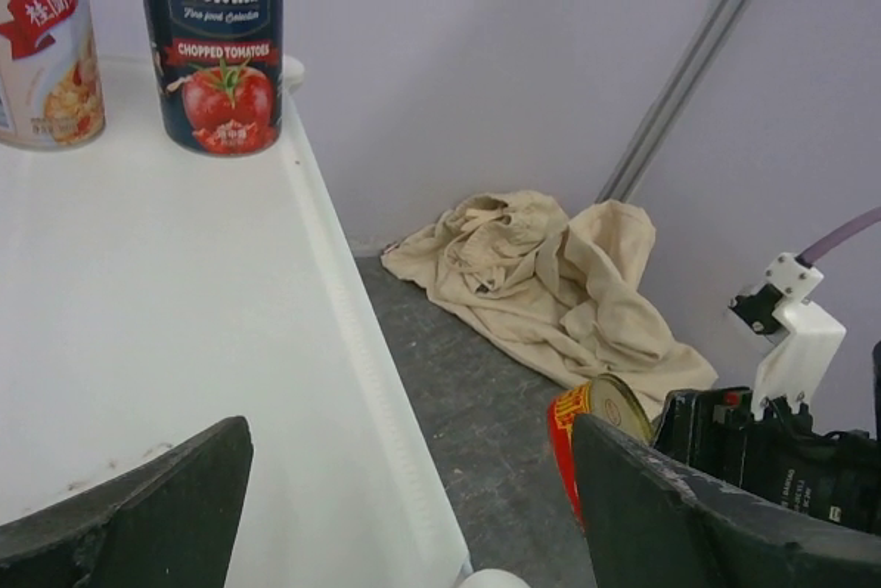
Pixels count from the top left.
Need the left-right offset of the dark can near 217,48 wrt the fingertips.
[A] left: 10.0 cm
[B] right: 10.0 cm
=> A
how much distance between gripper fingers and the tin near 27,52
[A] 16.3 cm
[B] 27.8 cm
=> B
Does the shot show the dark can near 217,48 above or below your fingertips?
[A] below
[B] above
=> B
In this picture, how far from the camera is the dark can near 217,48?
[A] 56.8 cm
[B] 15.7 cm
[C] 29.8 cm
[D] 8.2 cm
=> C
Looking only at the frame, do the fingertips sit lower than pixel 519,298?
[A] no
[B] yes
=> B
